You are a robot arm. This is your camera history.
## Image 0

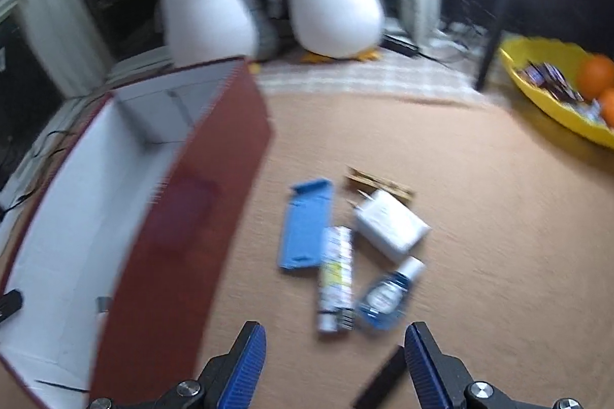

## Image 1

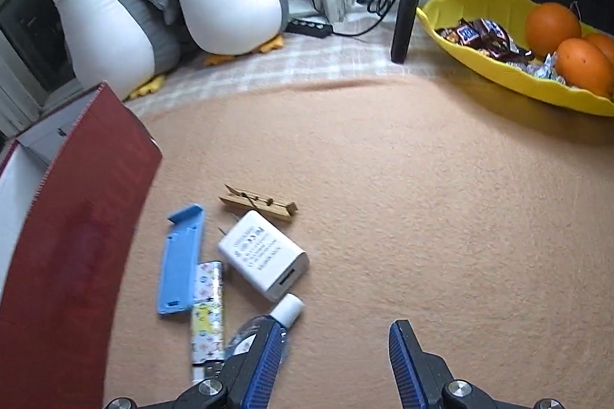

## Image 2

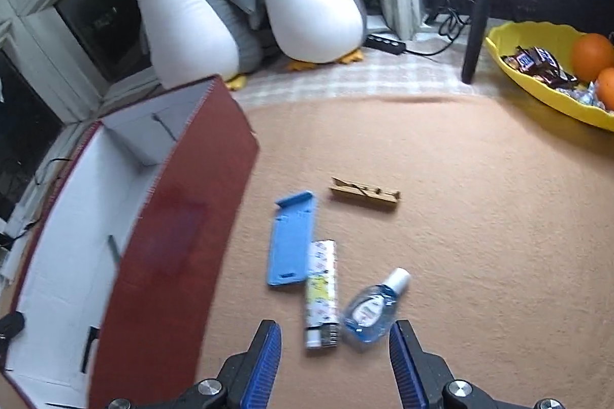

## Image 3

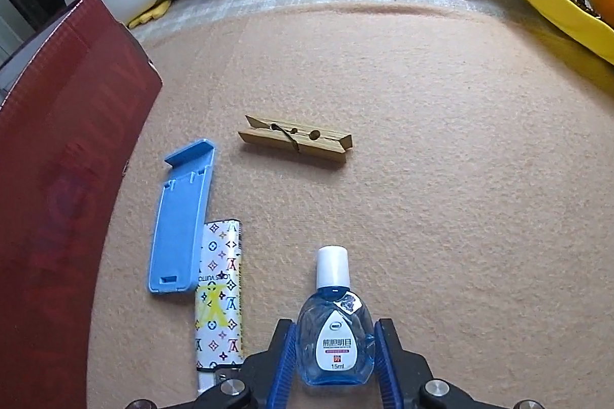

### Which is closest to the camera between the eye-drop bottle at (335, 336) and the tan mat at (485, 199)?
It's the eye-drop bottle.

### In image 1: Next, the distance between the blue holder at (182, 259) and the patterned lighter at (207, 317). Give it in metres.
My estimate is 0.05 m.

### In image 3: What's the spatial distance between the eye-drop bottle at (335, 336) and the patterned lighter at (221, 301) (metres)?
The distance is about 0.05 m.

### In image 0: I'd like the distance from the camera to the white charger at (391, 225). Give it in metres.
That's 0.22 m.

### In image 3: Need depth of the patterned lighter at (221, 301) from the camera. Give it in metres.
0.13 m.

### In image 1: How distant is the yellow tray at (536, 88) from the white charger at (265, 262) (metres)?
Looks like 0.25 m.

